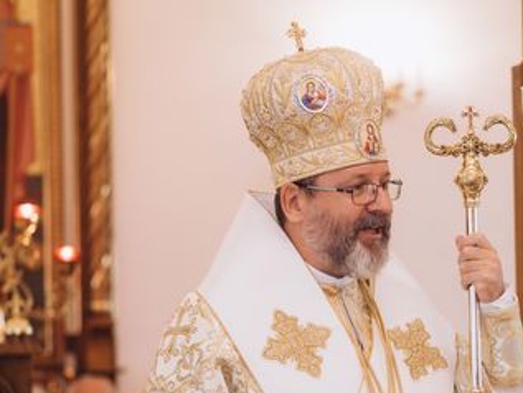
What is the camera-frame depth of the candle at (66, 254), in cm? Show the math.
Edges: (54, 254), (79, 254)
True size across the view ≈ 10.6 cm
Apparent size = 79 - 54 = 25 px
Focal length ≈ 1720 px
Distance from the camera = focal length · true size / apparent size = 1720 · 10.6 / 25 = 729.3 cm
